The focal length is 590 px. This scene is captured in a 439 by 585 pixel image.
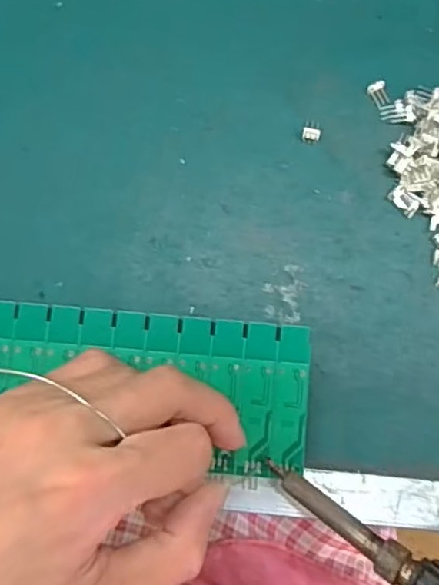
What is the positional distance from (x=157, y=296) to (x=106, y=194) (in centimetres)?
5.4

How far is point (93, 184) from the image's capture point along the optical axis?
10.61 inches

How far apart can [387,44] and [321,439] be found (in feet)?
0.612

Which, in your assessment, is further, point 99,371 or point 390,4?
point 390,4

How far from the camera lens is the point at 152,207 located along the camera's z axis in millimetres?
267

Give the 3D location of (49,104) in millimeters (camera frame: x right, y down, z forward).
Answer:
(-82, -91, 274)

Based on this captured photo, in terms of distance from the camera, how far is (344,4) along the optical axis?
0.910ft

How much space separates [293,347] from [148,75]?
0.145m

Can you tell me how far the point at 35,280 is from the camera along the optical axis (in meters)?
0.263

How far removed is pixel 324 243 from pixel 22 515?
165 mm

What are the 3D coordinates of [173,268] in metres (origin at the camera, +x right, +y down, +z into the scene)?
(-0.021, -0.012, 0.265)

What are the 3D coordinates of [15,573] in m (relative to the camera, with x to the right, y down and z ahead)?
(-0.058, 0.078, 0.175)

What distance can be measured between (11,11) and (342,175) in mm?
181

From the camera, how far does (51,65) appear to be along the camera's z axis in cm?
27.5

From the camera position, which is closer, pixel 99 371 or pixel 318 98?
pixel 99 371

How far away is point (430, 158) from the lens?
262 mm

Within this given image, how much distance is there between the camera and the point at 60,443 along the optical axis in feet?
0.603

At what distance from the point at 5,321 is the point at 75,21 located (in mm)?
149

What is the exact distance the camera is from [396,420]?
0.867 ft

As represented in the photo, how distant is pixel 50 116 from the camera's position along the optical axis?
0.274 meters
